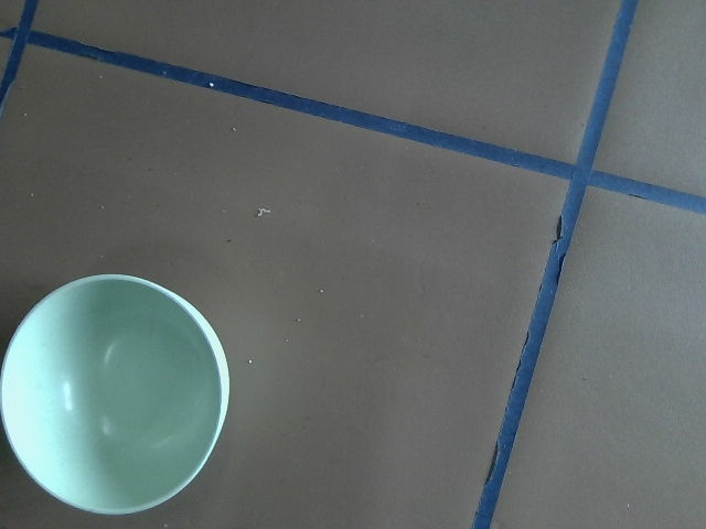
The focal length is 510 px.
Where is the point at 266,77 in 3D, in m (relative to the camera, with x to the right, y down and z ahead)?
(-0.060, -0.126, 0.345)

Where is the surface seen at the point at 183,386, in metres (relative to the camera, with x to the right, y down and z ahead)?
(-0.110, 0.080, 0.330)

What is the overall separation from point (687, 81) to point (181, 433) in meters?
0.391

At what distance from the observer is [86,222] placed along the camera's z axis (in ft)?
1.157

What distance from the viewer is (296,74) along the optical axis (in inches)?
13.52

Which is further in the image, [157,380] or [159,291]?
[157,380]

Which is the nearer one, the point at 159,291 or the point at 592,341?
the point at 159,291

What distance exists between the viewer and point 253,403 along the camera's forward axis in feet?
1.108

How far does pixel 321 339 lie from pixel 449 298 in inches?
3.45

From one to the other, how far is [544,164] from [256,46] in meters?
0.207

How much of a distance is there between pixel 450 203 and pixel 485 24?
0.393ft

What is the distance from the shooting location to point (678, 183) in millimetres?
319

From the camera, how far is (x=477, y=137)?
331mm

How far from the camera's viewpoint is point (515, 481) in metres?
0.320

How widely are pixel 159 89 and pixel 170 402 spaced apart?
212 millimetres

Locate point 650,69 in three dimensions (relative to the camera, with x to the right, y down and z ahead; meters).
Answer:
(0.188, -0.123, 0.323)

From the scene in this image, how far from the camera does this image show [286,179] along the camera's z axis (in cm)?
34.1

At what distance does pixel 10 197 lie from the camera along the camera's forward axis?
14.11 inches

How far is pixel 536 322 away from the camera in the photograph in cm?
32.3

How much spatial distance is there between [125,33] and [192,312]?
0.690ft

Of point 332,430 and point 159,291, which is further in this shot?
point 332,430
